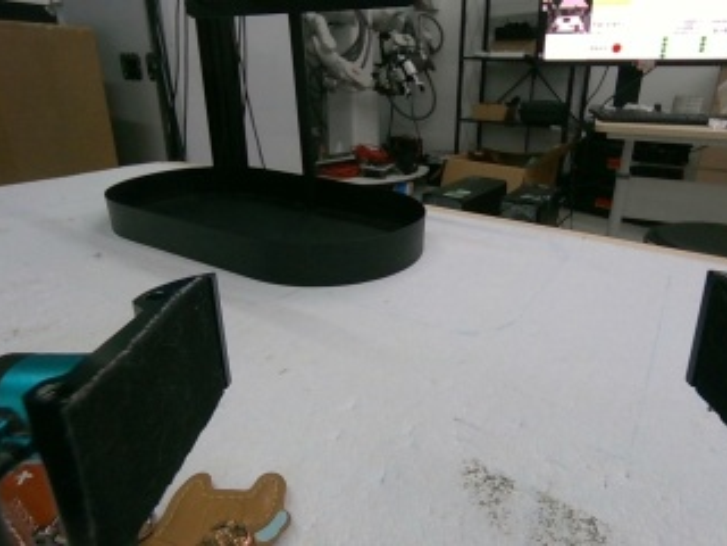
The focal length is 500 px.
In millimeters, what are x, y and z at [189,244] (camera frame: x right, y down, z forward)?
(-121, -20, 359)

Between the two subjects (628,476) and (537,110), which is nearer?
(628,476)

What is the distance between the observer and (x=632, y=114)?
4.370 ft

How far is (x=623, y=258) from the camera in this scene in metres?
0.36

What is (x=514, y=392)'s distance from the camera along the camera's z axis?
0.21 m

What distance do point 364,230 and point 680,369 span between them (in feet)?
0.84

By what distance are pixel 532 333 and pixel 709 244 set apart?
92.1 cm

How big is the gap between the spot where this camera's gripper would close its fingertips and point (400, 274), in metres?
0.22

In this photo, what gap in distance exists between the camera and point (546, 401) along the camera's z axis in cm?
20.5

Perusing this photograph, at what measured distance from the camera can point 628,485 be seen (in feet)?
0.53

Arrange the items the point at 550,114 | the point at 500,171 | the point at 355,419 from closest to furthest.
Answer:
the point at 355,419 < the point at 500,171 < the point at 550,114

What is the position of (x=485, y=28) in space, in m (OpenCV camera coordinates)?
(0.747, -1.496, 2.959)

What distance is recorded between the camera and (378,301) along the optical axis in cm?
29.9

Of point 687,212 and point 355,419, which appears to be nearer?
point 355,419

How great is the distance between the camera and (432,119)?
10.958 ft

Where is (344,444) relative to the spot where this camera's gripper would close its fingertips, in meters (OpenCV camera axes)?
(-0.025, 0.058, 0.075)

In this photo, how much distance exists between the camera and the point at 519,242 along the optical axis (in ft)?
1.29

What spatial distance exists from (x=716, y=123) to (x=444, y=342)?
1.32 metres

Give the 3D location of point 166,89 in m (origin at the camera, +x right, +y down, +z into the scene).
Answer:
(-0.531, -0.498, 1.386)

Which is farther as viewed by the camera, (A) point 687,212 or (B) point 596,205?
(B) point 596,205

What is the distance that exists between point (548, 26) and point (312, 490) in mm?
1706

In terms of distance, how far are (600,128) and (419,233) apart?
112.2 cm

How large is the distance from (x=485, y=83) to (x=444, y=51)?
1.090ft

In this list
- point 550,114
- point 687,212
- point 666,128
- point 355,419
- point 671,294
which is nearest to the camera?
point 355,419

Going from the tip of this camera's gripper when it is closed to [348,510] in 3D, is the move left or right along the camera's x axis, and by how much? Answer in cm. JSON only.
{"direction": "left", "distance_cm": 2.3}

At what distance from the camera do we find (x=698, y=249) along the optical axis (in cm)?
91.4

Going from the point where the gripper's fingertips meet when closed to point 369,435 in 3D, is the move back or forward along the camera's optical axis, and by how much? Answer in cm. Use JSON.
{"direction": "forward", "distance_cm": 7.9}
